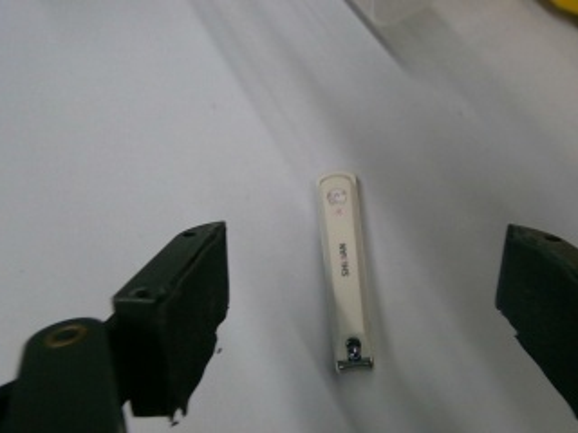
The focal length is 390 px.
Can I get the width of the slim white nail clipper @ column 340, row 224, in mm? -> 13mm
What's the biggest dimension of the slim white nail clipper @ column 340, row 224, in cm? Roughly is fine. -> 7cm
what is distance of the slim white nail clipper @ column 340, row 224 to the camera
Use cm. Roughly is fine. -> 14cm
